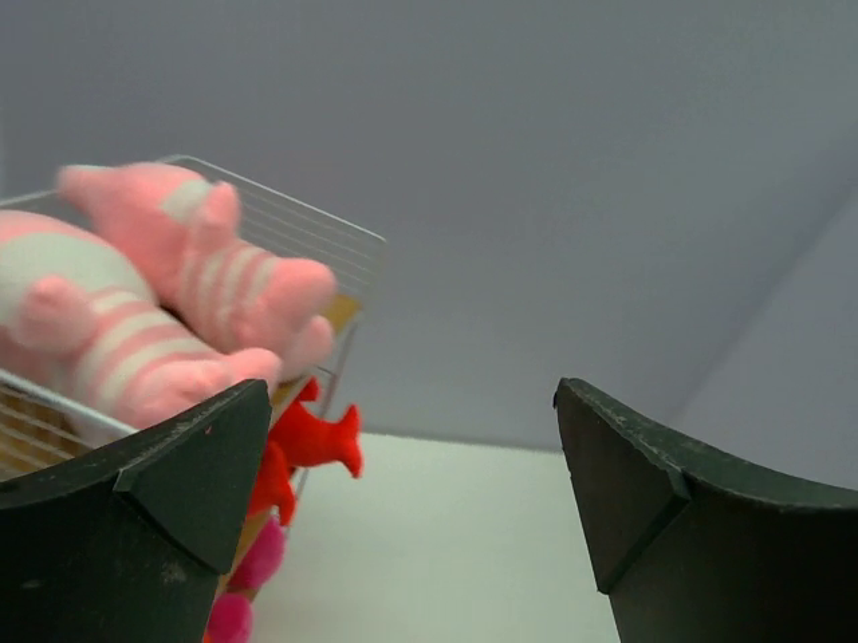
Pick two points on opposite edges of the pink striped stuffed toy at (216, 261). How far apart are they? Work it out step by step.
True size ≈ 17.3 cm
Edges: (106, 167), (326, 355)
Size in the image = √((326 − 106)² + (355 − 167)²) = 289 px
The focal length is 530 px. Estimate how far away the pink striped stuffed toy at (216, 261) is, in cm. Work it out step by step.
Distance from the camera = focal length × true size ÷ size in the image = 530 × 17.3 ÷ 289 = 31.7 cm
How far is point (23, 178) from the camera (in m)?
0.60
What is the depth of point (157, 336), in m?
0.24
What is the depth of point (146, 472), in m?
0.09
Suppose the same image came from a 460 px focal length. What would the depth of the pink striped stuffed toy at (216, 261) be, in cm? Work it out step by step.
Distance from the camera = focal length × true size ÷ size in the image = 460 × 17.3 ÷ 289 = 27.5 cm
